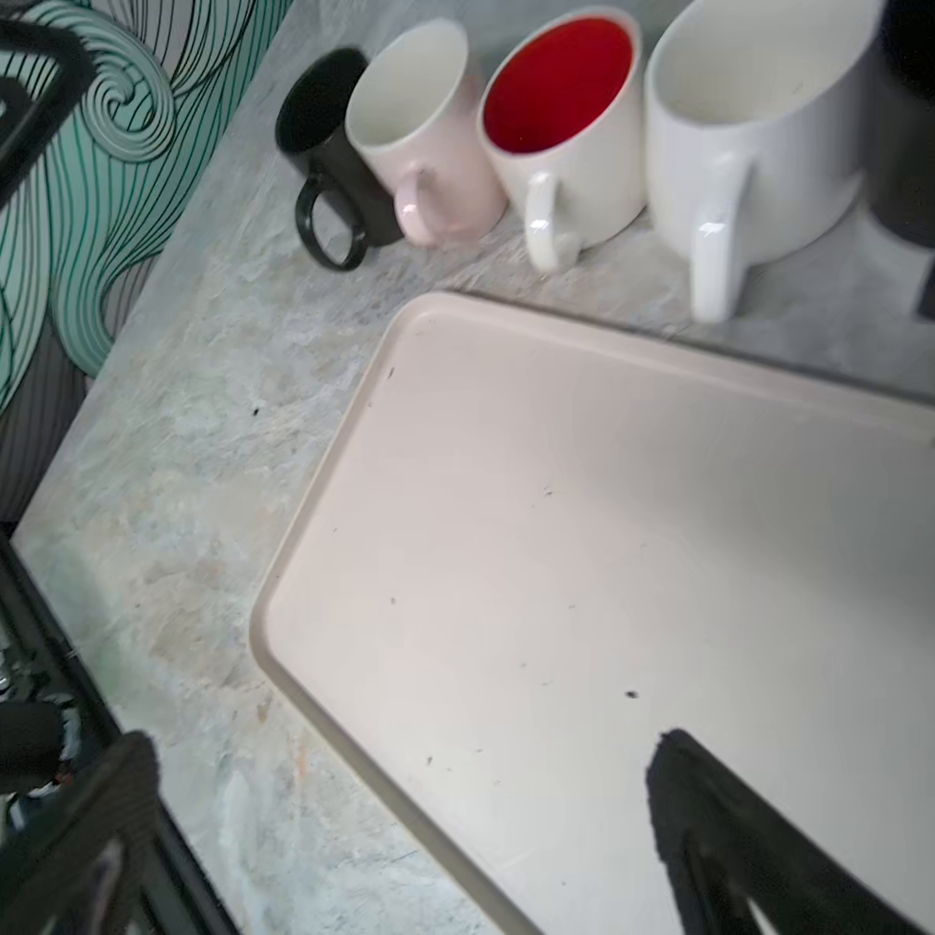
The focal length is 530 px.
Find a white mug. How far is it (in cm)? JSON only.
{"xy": [412, 105], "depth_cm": 34.4}
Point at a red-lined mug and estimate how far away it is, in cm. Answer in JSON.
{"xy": [562, 99], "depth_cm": 30.5}
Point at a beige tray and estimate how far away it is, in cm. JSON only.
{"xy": [615, 537], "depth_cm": 26.7}
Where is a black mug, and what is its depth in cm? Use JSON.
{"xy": [334, 153], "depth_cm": 34.8}
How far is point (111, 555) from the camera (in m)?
0.493
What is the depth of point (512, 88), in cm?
29.9
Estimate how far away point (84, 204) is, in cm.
59.1
